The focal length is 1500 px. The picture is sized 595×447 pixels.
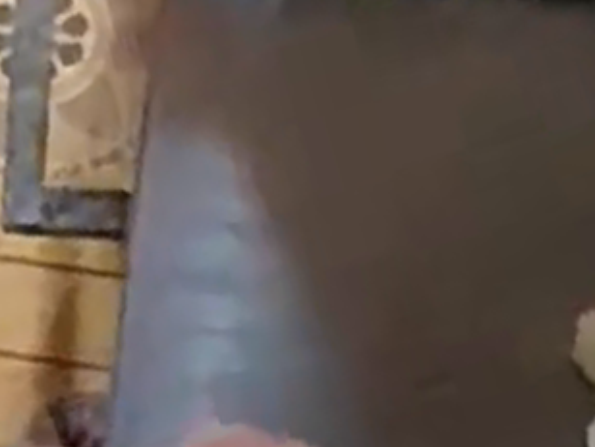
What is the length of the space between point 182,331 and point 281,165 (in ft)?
0.295

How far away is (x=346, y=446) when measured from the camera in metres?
0.669

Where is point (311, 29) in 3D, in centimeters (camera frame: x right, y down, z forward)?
(0.7, -9.2, 71.5)

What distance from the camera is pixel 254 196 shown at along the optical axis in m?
0.701

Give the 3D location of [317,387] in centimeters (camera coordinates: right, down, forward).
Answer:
(0.9, 7.4, 68.0)

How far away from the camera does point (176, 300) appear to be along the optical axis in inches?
27.46

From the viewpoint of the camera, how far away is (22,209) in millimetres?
1322

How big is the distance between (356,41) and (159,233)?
0.129 metres

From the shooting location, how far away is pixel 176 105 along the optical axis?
0.705 meters

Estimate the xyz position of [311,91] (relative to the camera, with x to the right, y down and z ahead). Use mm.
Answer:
(7, -62, 708)

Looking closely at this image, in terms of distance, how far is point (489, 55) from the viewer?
70.3cm

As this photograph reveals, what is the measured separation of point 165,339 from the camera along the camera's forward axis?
0.695 meters

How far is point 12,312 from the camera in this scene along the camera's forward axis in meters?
1.504

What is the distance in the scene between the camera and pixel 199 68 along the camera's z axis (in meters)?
0.710
